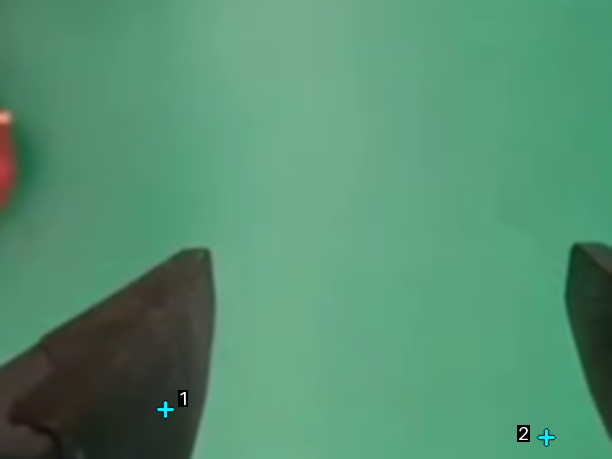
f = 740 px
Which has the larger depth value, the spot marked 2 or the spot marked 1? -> the spot marked 2
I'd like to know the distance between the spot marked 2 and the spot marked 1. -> 40.2 cm
